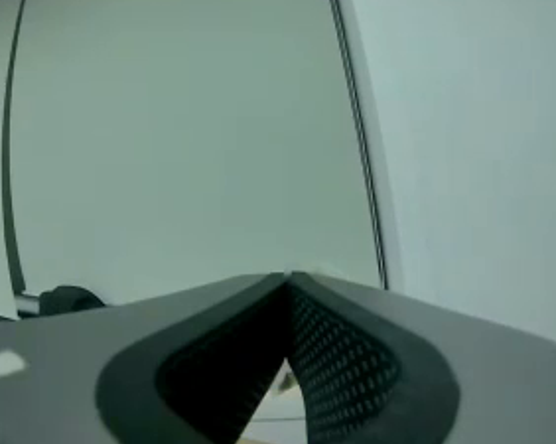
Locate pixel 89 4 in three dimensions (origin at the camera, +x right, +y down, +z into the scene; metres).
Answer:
(-0.988, -1.019, 1.084)

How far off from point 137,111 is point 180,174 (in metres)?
0.339

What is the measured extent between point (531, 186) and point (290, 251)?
0.841m

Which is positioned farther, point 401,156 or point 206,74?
point 206,74

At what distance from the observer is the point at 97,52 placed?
1.106 metres

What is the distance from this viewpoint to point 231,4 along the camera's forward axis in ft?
3.296

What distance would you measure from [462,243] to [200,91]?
1.069 m

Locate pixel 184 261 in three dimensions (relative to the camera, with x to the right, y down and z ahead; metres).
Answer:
(-0.359, 0.161, 1.165)

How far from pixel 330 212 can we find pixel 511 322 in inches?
28.28

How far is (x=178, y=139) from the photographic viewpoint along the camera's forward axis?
1.104 m

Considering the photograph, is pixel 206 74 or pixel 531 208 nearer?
pixel 531 208

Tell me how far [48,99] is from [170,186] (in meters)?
0.829

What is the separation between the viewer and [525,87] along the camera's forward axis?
733 mm

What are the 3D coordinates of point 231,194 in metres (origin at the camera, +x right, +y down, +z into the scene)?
(-0.172, -0.098, 1.105)

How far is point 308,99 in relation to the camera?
1.024 metres

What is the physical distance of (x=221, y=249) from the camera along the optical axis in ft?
3.735

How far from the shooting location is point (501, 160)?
2.558 feet

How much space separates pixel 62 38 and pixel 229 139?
3.594 feet

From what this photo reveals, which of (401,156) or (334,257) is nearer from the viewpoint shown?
(401,156)

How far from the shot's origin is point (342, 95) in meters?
1.008

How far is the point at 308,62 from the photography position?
100.5cm
